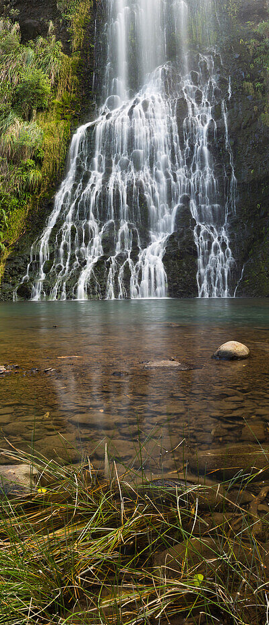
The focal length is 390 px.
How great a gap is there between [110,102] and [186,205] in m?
8.29

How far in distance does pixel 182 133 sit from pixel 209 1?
10.6 metres

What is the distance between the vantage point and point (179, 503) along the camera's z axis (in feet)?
5.08

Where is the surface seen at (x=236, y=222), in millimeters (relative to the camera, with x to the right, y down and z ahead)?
(4552, -4017, 17458)

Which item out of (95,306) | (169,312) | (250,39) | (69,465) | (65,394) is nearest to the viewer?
(69,465)

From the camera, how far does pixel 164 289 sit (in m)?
16.4

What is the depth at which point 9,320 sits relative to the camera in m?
8.83

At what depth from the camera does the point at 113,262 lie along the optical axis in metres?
16.4

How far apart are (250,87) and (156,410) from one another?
20840mm

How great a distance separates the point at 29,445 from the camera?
7.14ft

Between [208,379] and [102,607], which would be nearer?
[102,607]

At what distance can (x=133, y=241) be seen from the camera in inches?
670

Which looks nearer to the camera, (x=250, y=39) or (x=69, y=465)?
(x=69, y=465)

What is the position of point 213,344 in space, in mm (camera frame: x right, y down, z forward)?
(1130, 459, 5592)

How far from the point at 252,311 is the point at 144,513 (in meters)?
9.42

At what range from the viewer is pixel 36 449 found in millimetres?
2121

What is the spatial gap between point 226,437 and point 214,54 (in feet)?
78.9

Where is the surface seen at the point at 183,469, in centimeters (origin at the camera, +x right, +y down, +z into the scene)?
(23, 73, 182)

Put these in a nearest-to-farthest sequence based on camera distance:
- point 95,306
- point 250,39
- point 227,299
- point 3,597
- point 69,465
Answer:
point 3,597 < point 69,465 < point 95,306 < point 227,299 < point 250,39

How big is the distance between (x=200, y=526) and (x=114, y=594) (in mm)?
476

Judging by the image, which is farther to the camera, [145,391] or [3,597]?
[145,391]

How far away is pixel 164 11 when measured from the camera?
23515 millimetres

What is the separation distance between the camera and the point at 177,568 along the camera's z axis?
1201mm
